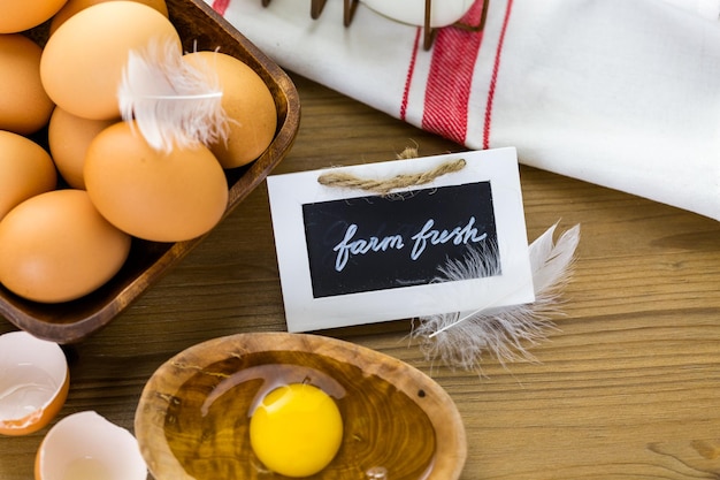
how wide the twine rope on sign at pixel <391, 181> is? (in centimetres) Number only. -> 0.6
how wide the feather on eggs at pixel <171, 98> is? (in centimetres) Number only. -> 3.4
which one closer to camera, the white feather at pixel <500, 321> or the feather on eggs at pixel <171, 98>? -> feather on eggs
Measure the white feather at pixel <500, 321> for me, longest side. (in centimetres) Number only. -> 8.2
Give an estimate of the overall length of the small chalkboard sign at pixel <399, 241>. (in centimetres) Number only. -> 10.6
